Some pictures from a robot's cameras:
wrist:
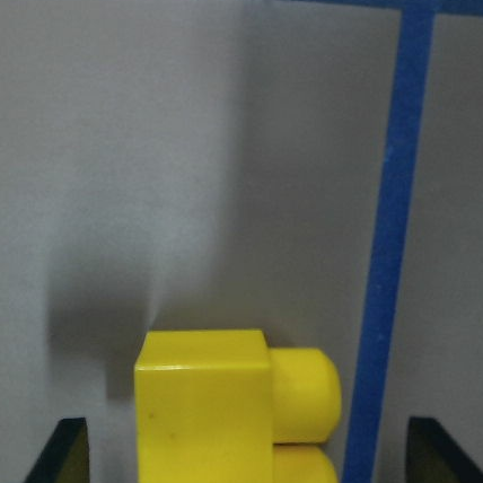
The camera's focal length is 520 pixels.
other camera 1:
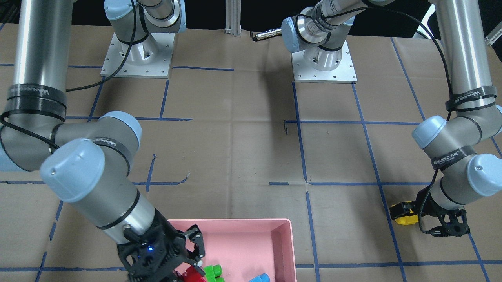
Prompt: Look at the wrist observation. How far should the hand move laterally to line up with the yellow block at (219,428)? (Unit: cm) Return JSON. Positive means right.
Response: {"right_cm": -1.0}

